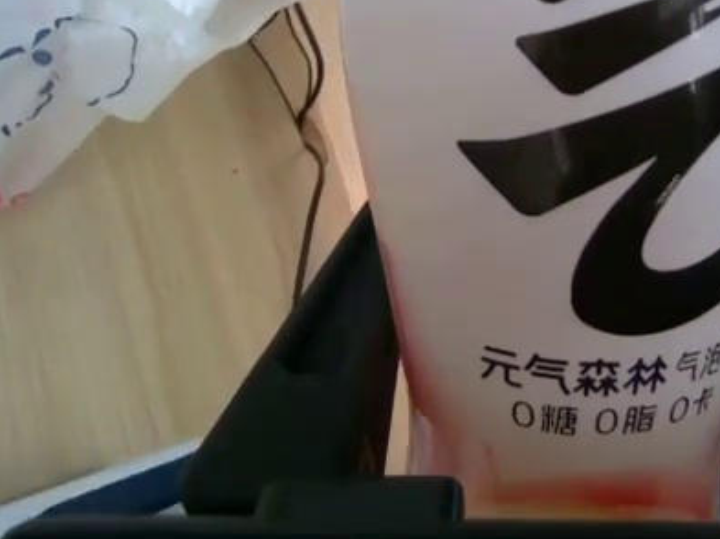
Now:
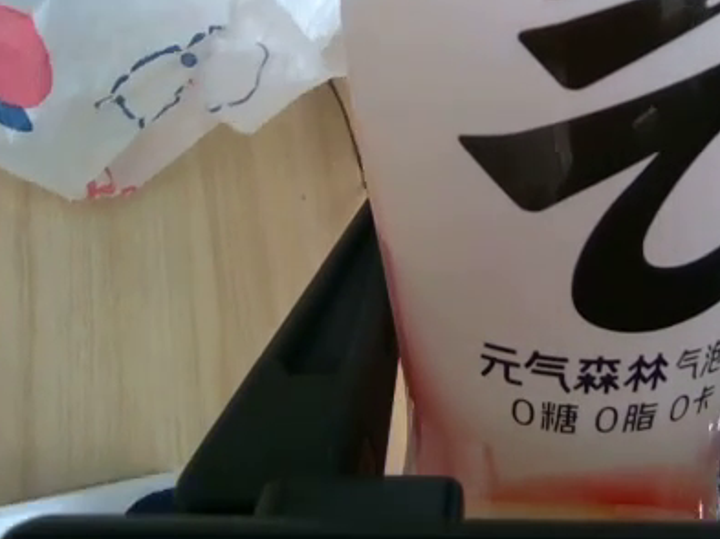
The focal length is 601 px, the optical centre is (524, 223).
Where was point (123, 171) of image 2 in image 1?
[7, 179]
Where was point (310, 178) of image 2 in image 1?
[240, 149]
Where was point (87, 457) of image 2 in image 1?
[19, 465]
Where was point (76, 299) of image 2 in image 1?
out of view
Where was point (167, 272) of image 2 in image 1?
[84, 270]
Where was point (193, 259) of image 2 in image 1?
[112, 253]
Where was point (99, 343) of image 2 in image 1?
[15, 354]
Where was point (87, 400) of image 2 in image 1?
[10, 411]
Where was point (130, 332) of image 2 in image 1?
[50, 337]
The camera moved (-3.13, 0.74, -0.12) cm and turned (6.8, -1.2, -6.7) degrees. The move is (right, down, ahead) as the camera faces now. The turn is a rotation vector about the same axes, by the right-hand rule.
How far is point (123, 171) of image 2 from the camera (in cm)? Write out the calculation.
Match in image 1: (7, 179)
Lens distortion: small
Without the rotation = (7, 179) rotated by (-6.8, 1.2, 6.7) degrees = (36, 193)
Parallax in x = 36 - 123 = -87 px
Pixels from centre = 36 - 524 = -488 px
Depth = (focal length * move right - pixels from centre * move ahead) / parallax = (601 * (-3.13) - (-488) * (-0.12)) / (-87) = (-1881.13 - 58.56) / (-87) = -1939.69 / (-87) = 22.3 cm
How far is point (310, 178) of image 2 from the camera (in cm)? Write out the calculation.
Match in image 1: (240, 149)
Lens distortion: small
Without the rotation = (240, 149) rotated by (-6.8, 1.2, 6.7) degrees = (264, 190)
Parallax in x = 264 - 310 = -46 px
Pixels from centre = 264 - 524 = -260 px
Depth = (focal length * move right - pixels from centre * move ahead) / parallax = (601 * (-3.13) - (-260) * (-0.12)) / (-46) = (-1881.13 - 31.2) / (-46) = -1912.33 / (-46) = 41.6 cm
